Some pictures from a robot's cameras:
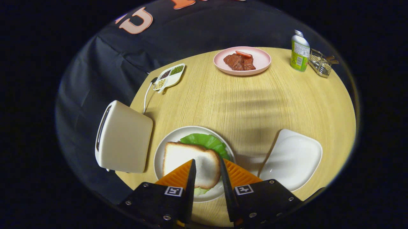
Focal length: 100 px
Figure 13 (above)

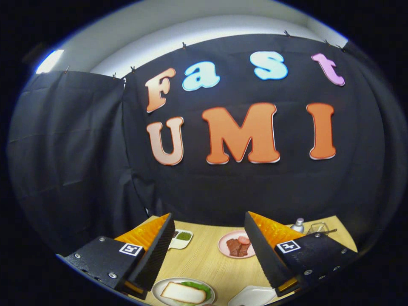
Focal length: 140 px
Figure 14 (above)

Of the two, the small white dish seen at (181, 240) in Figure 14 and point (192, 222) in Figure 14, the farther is point (192, 222) in Figure 14.
